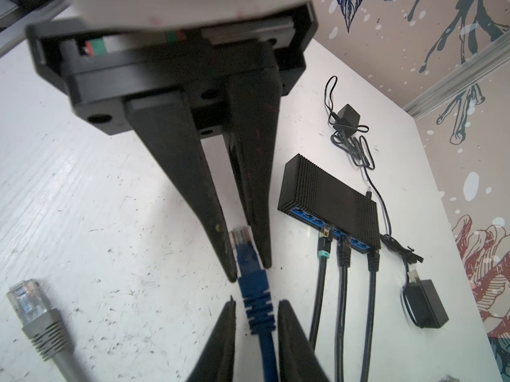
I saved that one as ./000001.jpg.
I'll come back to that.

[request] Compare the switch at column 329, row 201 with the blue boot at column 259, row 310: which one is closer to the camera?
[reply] blue boot
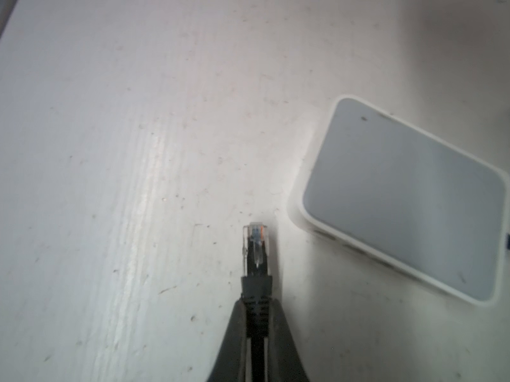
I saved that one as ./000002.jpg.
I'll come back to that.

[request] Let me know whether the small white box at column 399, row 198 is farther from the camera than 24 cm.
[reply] no
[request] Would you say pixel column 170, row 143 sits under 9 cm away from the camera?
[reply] no
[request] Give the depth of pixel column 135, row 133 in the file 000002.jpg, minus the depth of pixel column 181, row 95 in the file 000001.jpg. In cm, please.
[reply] 4.4
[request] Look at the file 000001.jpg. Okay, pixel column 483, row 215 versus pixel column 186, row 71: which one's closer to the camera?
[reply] pixel column 186, row 71
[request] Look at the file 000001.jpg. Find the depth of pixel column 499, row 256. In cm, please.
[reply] 41.3
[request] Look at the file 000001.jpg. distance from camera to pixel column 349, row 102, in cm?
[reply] 45.6
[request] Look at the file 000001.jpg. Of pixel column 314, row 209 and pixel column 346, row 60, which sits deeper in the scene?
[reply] pixel column 346, row 60
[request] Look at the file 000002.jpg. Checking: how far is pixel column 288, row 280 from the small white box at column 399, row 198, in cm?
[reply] 6.7
